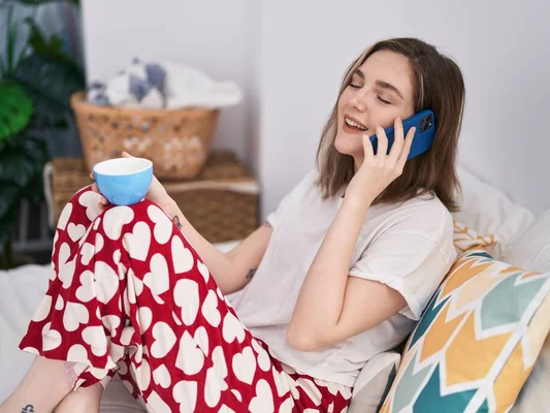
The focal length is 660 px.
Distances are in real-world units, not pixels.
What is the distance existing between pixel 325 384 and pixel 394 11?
46.5 inches

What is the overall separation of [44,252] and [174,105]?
1174mm

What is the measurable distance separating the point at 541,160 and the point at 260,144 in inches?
53.3

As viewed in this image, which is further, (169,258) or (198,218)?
(198,218)

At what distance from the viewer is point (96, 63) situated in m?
2.62

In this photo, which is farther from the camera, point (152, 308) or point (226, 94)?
point (226, 94)

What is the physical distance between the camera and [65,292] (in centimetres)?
105

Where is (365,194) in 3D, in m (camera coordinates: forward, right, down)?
(1.17, 0.16, -0.02)

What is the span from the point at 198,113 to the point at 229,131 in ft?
1.76

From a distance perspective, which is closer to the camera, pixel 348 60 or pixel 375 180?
pixel 375 180

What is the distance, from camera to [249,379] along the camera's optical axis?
1145 mm

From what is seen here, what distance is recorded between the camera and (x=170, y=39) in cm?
269

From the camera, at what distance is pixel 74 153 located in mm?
3218

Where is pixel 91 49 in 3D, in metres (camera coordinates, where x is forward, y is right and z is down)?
(2.60, -0.73, -0.62)

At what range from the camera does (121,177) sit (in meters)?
1.05

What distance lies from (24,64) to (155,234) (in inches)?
75.7

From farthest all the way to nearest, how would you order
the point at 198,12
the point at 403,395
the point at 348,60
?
the point at 198,12
the point at 348,60
the point at 403,395

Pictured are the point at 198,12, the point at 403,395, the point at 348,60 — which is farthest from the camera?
the point at 198,12

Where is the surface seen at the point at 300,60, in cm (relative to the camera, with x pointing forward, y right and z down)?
(246, 10, -55)

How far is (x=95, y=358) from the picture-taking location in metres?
1.03

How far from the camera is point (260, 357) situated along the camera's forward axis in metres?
1.19

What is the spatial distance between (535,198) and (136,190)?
0.86 metres

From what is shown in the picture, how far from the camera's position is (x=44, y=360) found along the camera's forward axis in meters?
1.08
